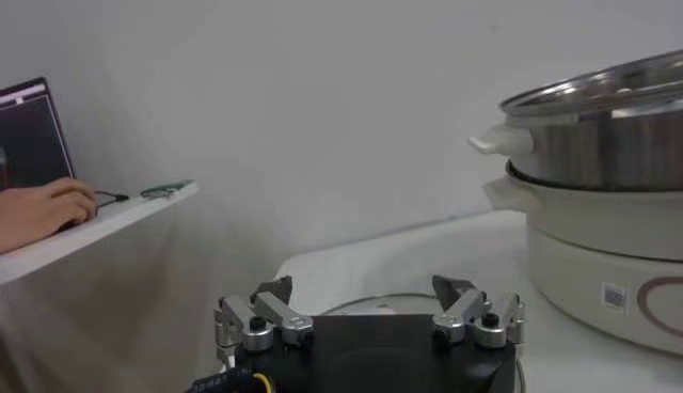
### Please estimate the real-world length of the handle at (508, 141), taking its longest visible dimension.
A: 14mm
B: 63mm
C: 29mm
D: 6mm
B

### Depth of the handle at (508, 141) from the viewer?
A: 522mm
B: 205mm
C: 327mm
C

